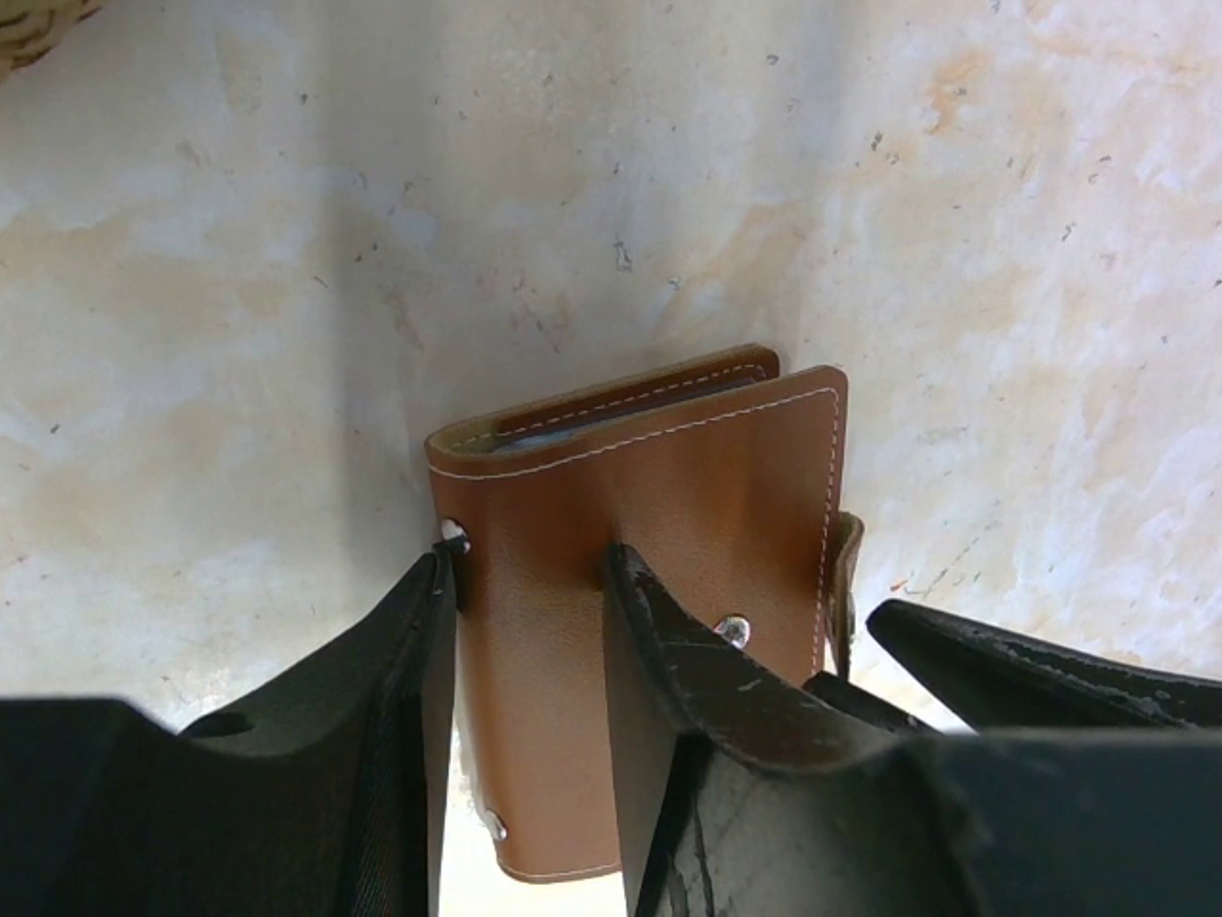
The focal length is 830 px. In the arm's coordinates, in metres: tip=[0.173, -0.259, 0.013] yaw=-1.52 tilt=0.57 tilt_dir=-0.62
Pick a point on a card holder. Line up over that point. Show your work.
Card holder: pixel (678, 463)
Going straight down, the gripper lands at: (527, 565)
Error right in the picture ~ 0.025 m
Error up in the picture ~ 0.020 m
Picture right, in the arm's axes = (cos(yaw), sin(yaw)) = (cos(-1.52), sin(-1.52)) = (0.051, -0.999)
Picture up, in the arm's axes = (-sin(yaw), cos(yaw)) = (0.999, 0.051)
Move = error right * picture right + error up * picture up = 0.025 * (0.051, -0.999) + 0.020 * (0.999, 0.051) = (0.021, -0.024) m
Target = tip + move = (0.173, -0.259) + (0.021, -0.024) = (0.194, -0.283) m
Length of the move = sqrt(0.021**2 + (-0.024)**2) = 0.032 m
Lined up to begin with (within 0.02 m)? 0.032 >= 0.02, so no
